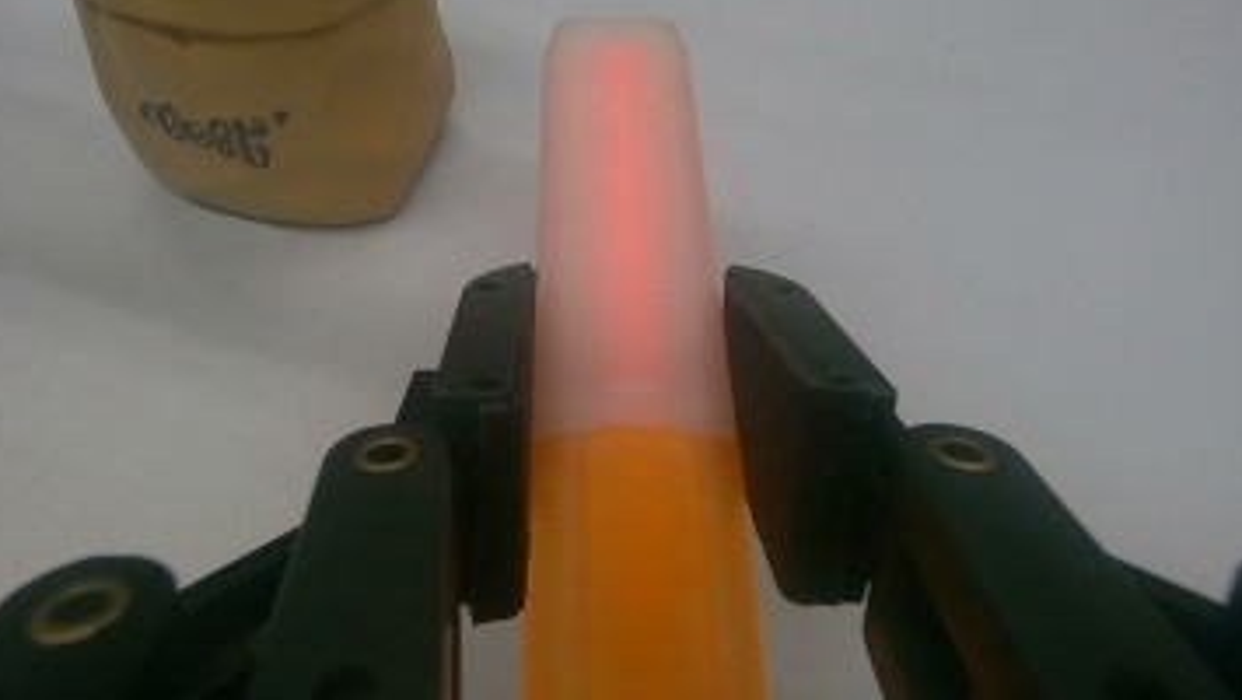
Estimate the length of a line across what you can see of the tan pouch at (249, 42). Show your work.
Actual size ≈ 7.8 cm
Edges: (89, 42), (446, 42)
Apparent size = 446 - 89 = 357 px
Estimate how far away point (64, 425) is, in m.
0.160
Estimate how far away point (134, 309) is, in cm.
17.9
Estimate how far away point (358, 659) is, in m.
0.046
